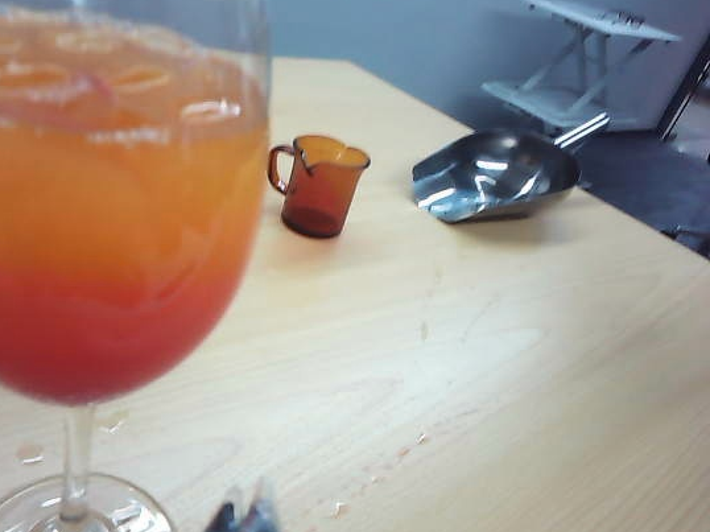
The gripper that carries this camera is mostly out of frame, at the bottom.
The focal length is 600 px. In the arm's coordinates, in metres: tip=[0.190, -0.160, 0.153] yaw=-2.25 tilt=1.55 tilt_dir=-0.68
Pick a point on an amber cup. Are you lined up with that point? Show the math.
Amber cup: pixel (317, 185)
Going straight down, the gripper lands: below the picture
Error right in the picture ≈ 0.029 m
Error up in the picture ≈ 0.342 m
Picture right, in the arm's axes = (cos(yaw), sin(yaw)) = (cos(-2.25), sin(-2.25)) = (-0.628, -0.778)
Picture up, in the arm's axes = (-sin(yaw), cos(yaw)) = (0.778, -0.628)
Move = error right × picture right + error up × picture up = 0.029 × (-0.628, -0.778) + 0.342 × (0.778, -0.628) = (0.248, -0.237) m
New position = tip + move = (0.190, -0.160) + (0.248, -0.237) = (0.438, -0.397) m
Length of the move = √(0.248² + (-0.237)²) = 0.343 m
Lined up (within 0.02 m)? 0.343 ≥ 0.02, so no
